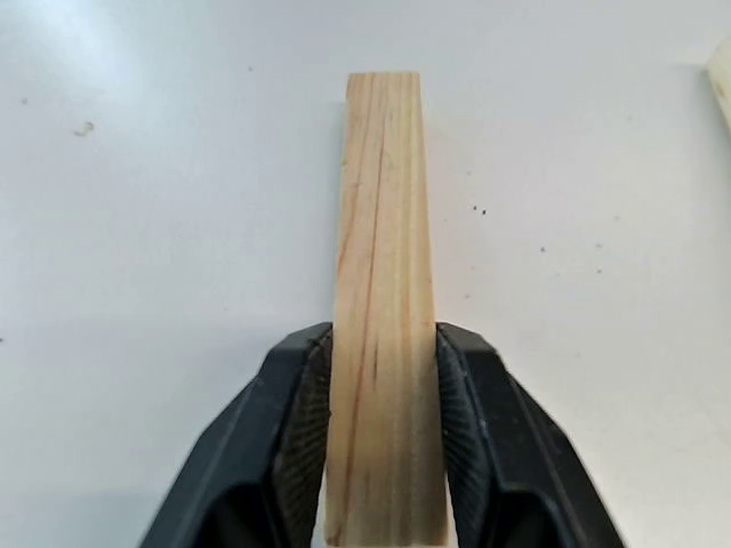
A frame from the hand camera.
Check if the spot at pixel (299, 379) is closer to camera than the crossbar @ (383, 251). Return a boolean.
Answer:
True
From the camera, how far is the spot at pixel (316, 427)? A rough figure will do. Don't use digits.
Answer:
Seven centimetres.
What's the distance to the spot at pixel (441, 411) from the camera position? A rough figure will do. Don't use digits.
Answer:
Eight centimetres.
Quick one: how much further out is the spot at pixel (224, 236) than the spot at pixel (426, 528)? A rough figure will do. Don't use digits.
Answer:
Five centimetres.
What's the camera depth reading for the spot at pixel (407, 179)? A rough figure will do. Don't use digits.
Answer:
Eleven centimetres.
How far does the spot at pixel (286, 299) lie from the point of view of this shot? A rough figure will do. Don't use digits.
Answer:
Twelve centimetres.
Can you measure the crossbar @ (383, 251) to the spot at pixel (299, 379)? A rough figure will do. Don't use digits.
Answer:
Five centimetres.
